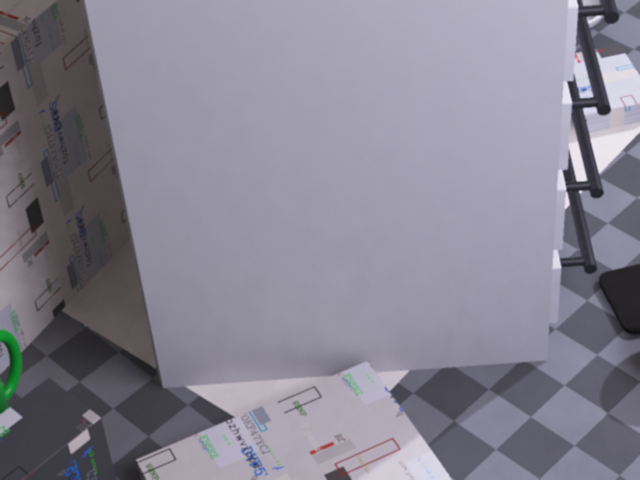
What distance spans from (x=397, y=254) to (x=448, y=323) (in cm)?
9.2

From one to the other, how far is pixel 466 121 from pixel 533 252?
147 mm

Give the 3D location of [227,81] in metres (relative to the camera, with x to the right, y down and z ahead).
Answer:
(-0.064, -0.109, 1.095)

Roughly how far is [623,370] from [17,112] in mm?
530

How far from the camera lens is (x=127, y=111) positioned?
1.110m

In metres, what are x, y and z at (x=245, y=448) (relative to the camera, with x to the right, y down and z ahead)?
(-0.058, 0.163, 1.243)

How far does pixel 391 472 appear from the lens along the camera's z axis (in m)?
1.217

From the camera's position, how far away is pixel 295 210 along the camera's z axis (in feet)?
3.882

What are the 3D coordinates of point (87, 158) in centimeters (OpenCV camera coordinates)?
(-19.6, -6.9, 134.3)

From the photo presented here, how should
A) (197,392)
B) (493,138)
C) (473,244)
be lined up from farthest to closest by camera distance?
(197,392) → (473,244) → (493,138)

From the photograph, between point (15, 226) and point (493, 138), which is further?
point (15, 226)

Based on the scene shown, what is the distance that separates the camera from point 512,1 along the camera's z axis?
105.7 cm

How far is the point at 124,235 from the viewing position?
1436 mm

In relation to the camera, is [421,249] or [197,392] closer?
[421,249]

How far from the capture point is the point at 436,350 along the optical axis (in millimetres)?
1301

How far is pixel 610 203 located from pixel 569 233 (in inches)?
2.16

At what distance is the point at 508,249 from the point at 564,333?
0.483 feet

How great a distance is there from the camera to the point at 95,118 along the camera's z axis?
4.373 ft

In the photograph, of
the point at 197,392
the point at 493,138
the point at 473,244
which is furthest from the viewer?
the point at 197,392

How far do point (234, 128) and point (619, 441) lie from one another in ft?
1.314

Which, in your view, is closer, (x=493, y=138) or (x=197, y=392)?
(x=493, y=138)

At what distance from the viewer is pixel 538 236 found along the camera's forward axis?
3.980 feet

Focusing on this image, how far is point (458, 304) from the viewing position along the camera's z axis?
126.3cm
